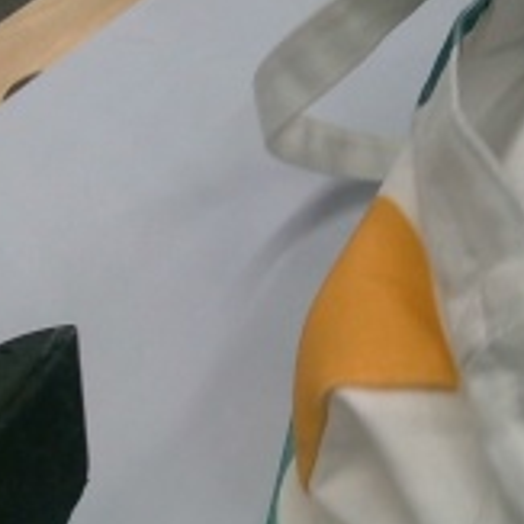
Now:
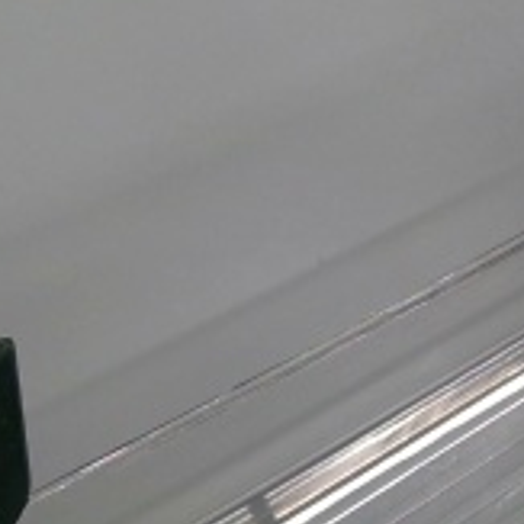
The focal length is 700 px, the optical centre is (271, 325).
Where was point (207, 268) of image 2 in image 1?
out of view
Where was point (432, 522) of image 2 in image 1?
out of view
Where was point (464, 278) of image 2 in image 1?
out of view
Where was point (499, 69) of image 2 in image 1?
hidden
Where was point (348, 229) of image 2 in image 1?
out of view
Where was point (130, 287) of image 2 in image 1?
out of view
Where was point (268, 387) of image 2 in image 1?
out of view
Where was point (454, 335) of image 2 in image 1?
out of view
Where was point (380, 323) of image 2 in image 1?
out of view
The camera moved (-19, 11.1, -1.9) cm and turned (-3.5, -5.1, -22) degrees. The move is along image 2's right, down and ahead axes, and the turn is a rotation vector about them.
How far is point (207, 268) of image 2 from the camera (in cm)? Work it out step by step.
Match in image 1: out of view, so can't triangulate
Depth by eye ≈ 24.8 cm
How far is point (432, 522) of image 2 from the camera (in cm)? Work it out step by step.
Match in image 1: out of view, so can't triangulate
Depth by eye ≈ 20.6 cm
